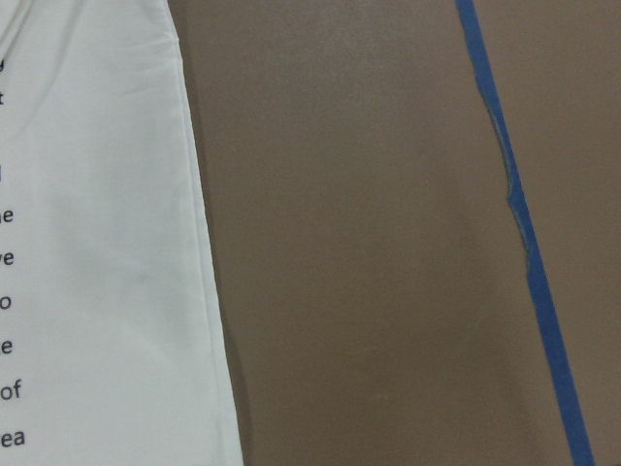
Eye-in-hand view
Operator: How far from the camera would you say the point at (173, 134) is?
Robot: 24.2 centimetres.
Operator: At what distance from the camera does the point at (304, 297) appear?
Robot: 22.9 centimetres.
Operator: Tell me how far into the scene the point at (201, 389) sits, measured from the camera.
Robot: 21.9 centimetres.
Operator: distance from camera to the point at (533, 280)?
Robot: 22.7 centimetres.
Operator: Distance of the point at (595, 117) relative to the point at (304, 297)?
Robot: 18.3 centimetres.
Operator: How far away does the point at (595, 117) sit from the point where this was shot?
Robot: 24.0 centimetres.
